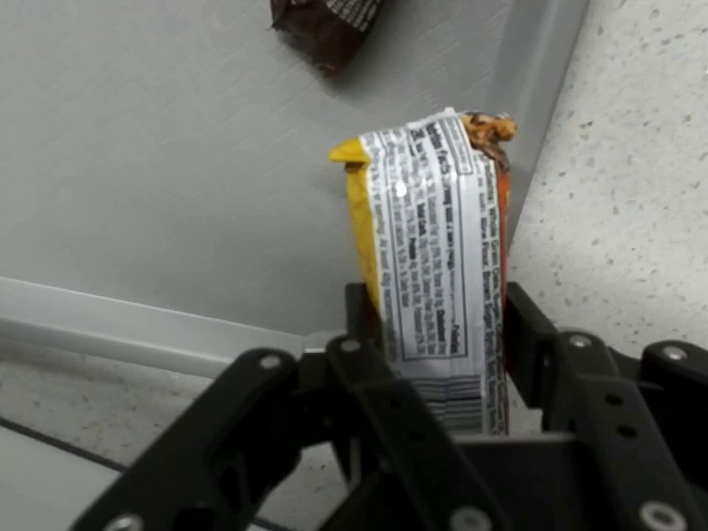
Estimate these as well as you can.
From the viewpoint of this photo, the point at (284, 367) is 118 mm away.
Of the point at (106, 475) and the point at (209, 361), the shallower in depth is the point at (209, 361).
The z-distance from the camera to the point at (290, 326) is 233 mm.
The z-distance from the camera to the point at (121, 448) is 269 mm.
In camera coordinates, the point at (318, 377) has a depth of 124 mm.
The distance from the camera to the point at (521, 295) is 159 mm.
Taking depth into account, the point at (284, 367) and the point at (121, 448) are 195 mm apart.
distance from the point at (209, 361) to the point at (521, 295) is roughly 132 mm
